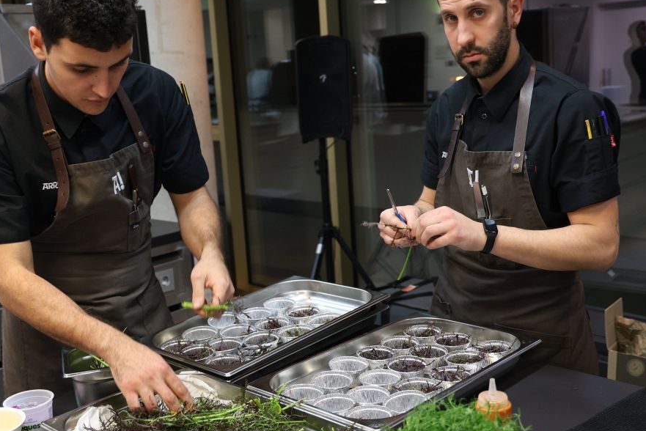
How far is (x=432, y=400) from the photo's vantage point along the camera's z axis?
1.29m

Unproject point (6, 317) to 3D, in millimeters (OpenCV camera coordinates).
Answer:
(-983, 318, 2233)

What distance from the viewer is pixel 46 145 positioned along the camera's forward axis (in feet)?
6.43

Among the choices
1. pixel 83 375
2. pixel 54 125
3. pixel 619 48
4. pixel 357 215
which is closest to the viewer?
pixel 83 375

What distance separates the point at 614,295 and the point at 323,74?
2.14m

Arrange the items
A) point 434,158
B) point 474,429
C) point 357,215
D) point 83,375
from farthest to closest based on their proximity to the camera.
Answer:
1. point 357,215
2. point 434,158
3. point 83,375
4. point 474,429

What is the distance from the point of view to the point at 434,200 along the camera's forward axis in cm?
248

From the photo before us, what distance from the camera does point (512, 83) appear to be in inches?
85.6

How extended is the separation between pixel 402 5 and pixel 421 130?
2.70 ft

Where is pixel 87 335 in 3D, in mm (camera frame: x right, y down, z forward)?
(-531, 270, 1631)

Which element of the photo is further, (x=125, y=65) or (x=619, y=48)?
(x=619, y=48)

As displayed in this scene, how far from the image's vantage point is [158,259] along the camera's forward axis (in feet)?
12.2

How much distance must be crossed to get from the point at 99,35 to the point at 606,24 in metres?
3.16

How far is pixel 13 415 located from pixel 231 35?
466 cm

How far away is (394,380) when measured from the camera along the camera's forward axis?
178cm

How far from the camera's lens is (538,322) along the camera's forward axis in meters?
2.16

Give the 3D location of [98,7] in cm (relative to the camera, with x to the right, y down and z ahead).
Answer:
(-50, -46, 161)

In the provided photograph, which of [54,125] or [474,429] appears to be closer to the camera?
[474,429]

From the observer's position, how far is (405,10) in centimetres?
485

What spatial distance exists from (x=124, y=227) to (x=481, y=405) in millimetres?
1200

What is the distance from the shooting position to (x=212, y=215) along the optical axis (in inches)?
91.5

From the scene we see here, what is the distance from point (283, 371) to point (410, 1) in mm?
3571
